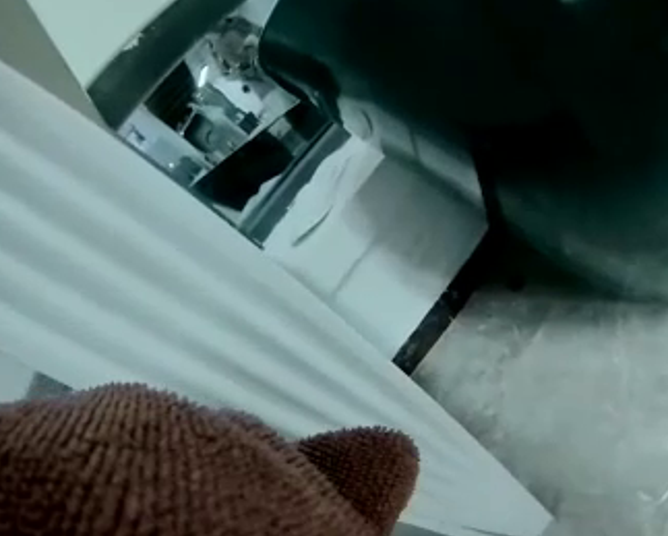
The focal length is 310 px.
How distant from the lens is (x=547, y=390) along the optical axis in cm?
53.3

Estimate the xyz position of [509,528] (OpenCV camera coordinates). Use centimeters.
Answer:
(20.0, 25.6, 23.9)

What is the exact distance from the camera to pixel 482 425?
22.15 inches

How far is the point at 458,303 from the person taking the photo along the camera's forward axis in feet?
2.647

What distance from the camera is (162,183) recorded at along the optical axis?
2.18 inches

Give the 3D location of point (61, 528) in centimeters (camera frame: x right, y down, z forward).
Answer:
(-5.9, 5.3, 3.6)

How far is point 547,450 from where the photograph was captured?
456 mm

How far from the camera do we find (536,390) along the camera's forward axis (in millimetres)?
546

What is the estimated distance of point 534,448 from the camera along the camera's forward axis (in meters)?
0.471

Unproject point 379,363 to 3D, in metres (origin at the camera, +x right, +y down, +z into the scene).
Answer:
(0.014, 0.028, 0.091)

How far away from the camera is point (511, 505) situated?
8.26 inches

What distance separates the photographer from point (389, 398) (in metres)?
0.097
